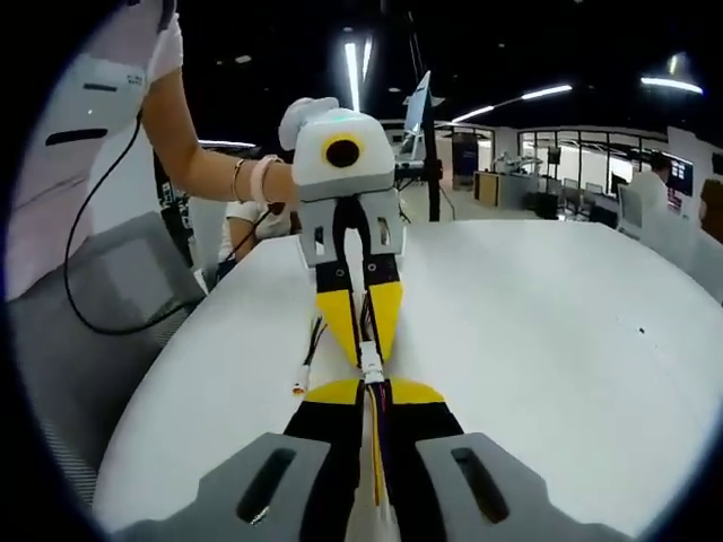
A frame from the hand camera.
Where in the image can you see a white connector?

(371, 366)

